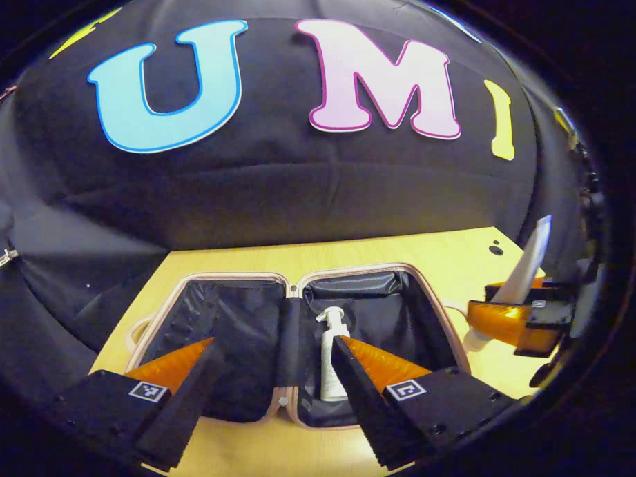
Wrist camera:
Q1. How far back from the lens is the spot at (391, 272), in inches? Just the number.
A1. 16.5

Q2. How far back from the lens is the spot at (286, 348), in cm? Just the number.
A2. 26.2

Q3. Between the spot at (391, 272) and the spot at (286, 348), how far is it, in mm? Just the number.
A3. 259

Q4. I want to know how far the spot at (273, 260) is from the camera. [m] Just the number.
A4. 0.569

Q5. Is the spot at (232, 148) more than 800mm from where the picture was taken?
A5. No.

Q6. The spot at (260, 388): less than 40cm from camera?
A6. Yes.

